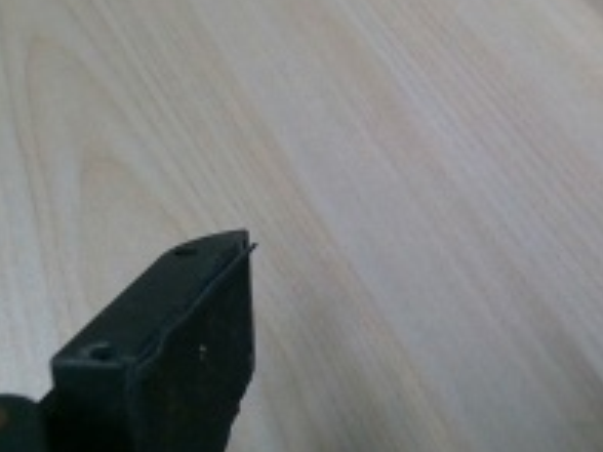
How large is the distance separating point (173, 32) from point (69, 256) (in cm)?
6.5

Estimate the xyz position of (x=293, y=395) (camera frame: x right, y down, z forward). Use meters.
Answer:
(-0.001, 0.031, 0.125)

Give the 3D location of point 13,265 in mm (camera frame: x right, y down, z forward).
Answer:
(-57, 8, 148)

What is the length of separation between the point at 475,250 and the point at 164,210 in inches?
2.62

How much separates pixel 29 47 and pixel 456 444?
5.57 inches

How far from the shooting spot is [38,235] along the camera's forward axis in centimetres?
15.1

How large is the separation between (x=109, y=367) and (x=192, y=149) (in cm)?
9.8

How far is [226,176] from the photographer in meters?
0.152

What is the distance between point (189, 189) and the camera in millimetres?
152

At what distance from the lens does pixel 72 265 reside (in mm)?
146

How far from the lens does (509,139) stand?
5.80 inches

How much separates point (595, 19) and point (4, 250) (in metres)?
0.148

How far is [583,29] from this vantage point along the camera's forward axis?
0.162 m

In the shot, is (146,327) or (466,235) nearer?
(146,327)

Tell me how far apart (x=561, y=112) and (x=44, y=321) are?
4.68 inches

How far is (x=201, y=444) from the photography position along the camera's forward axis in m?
0.079

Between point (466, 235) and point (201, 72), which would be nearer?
point (466, 235)

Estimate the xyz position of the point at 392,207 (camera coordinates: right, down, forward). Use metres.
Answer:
(0.020, -0.004, 0.142)

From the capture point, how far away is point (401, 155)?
149 millimetres

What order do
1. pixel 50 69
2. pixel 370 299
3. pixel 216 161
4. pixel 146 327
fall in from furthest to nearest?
1. pixel 50 69
2. pixel 216 161
3. pixel 370 299
4. pixel 146 327

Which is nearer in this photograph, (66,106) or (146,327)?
(146,327)

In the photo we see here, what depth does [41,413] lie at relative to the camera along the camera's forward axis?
2.64 inches

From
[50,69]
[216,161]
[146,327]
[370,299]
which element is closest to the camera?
[146,327]
